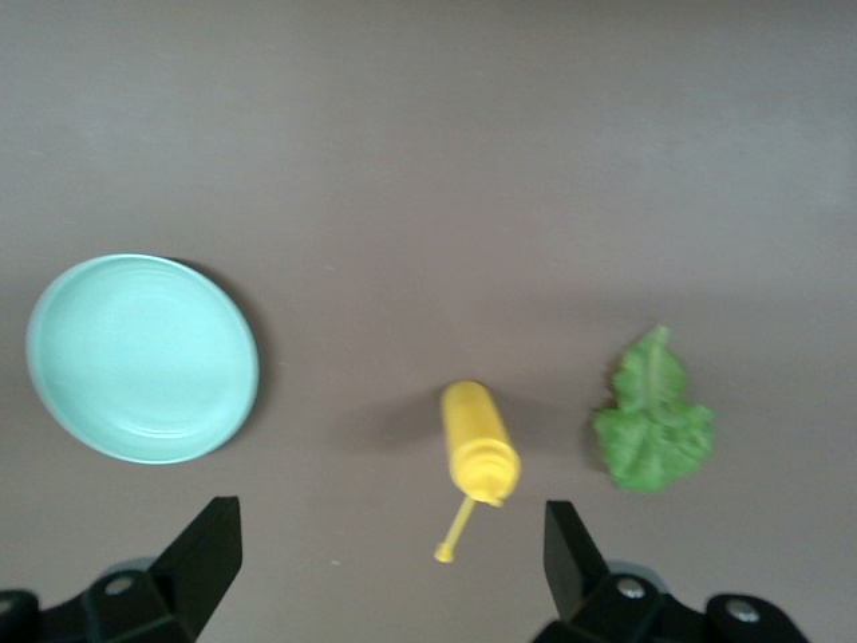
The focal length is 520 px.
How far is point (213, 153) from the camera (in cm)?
44.8
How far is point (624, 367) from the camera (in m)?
0.499
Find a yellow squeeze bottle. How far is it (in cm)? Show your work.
Pixel: (484, 458)
Edges: (450, 471), (519, 473)
Size in the image = sqrt((519 - 450)^2 + (473 - 471)^2) = 69 px
Actual size ≈ 4.9 cm
Depth = focal length * actual size / size in the image = 520 * 4.9 / 69 = 36.9 cm
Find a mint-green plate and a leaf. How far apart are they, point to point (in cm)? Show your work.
Mint-green plate: at (143, 361), depth ≈ 48.4 cm
Leaf: at (656, 438), depth ≈ 51.3 cm
Difference in the image plane ≈ 50.1 cm
Depth difference = 51.3 - 48.4 = 2.9 cm
Distance = sqrt(difference in the image plane^2 + depth difference^2) = sqrt(50.1^2 + 2.9^2) = 50.2 cm
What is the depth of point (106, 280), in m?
0.459
